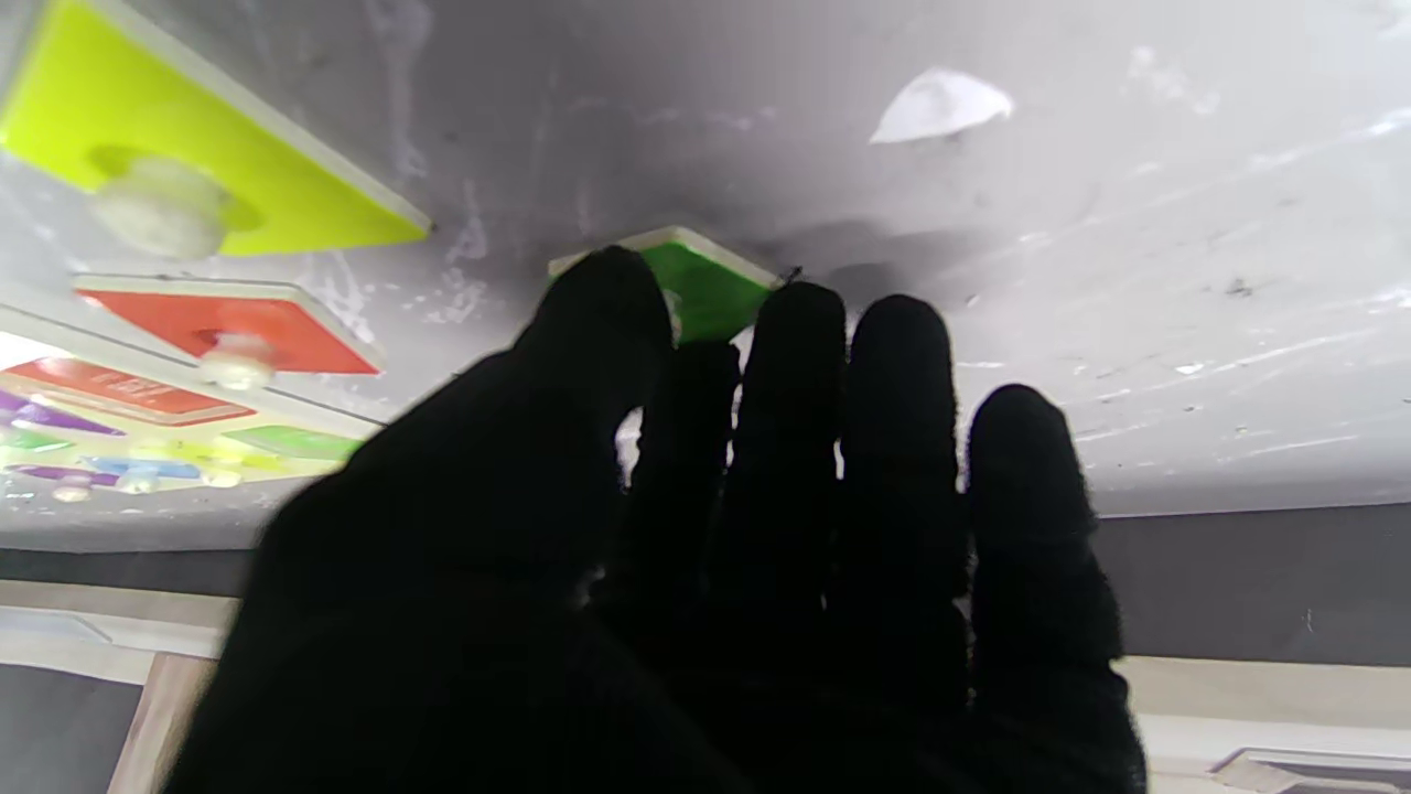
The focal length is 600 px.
1. The small white scrap at x=948, y=100 — depth? Report lengths in m. No need to be exact.
0.08 meters
